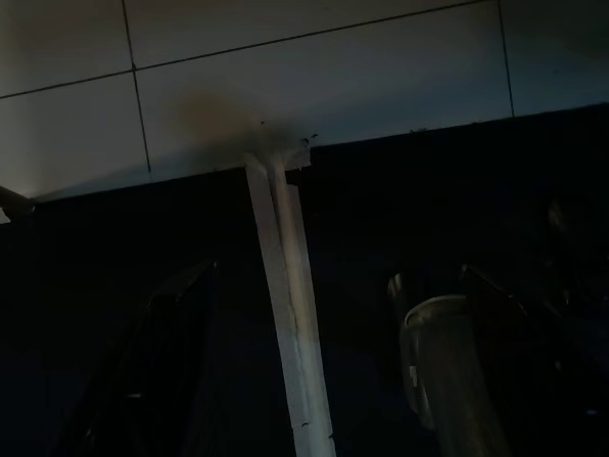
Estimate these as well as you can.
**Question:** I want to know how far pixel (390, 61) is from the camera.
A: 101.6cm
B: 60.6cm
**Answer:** B

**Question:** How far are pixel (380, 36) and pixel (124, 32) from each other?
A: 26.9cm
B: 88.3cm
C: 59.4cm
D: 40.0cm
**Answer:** D

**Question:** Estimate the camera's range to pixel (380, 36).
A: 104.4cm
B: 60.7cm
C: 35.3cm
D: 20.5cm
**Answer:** B

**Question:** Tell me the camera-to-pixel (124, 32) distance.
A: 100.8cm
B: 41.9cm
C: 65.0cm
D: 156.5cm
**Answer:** C

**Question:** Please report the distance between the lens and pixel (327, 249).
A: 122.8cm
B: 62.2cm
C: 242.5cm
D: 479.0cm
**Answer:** B

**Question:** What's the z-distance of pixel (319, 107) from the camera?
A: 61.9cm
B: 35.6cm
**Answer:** A

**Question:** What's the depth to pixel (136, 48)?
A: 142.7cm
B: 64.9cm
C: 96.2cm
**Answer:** B

